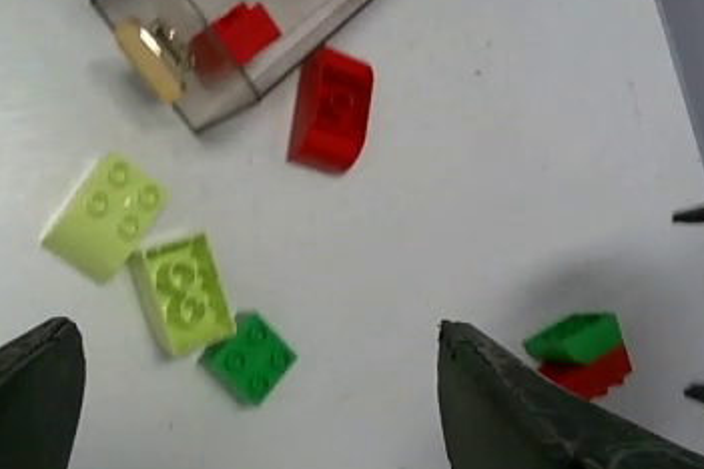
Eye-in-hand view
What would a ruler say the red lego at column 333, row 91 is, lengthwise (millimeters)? The longest measurement of the red lego at column 333, row 91 is around 60 mm.
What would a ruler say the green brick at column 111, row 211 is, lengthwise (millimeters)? The longest measurement of the green brick at column 111, row 211 is around 50 mm.
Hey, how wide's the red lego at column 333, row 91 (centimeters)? The real-world width of the red lego at column 333, row 91 is close to 3.8 cm.
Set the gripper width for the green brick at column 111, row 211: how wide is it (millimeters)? A gripper closing on the green brick at column 111, row 211 needs an opening of about 33 mm.
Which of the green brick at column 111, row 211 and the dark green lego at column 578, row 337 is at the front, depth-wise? Between the green brick at column 111, row 211 and the dark green lego at column 578, row 337, the one more in the foreground is the green brick.
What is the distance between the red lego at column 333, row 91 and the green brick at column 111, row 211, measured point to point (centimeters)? In the real scene, the red lego at column 333, row 91 and the green brick at column 111, row 211 are separated by 13.3 cm, point to point.
